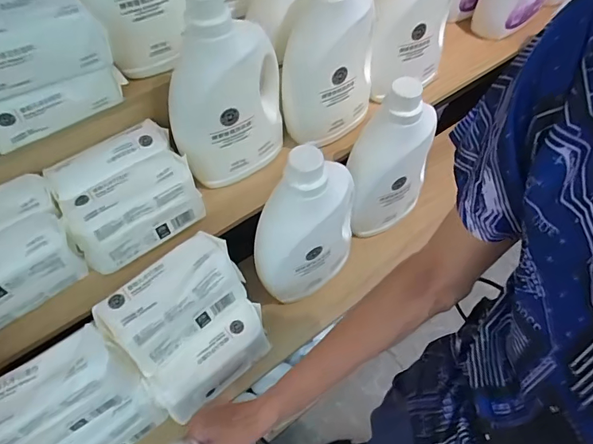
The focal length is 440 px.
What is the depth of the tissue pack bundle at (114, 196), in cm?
68.8
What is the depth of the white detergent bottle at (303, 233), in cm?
67.8
